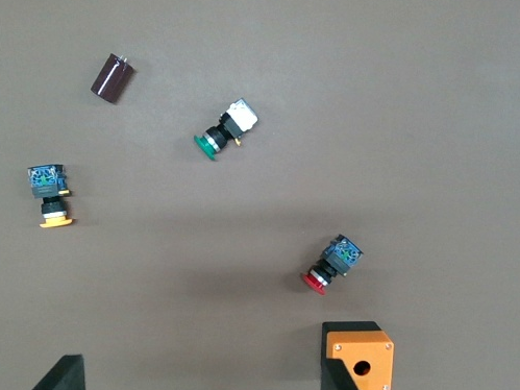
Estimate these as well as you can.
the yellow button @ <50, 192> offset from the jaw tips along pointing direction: 34.7 centimeters
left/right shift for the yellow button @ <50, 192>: 21.3 centimeters left
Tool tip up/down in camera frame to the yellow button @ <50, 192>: Up
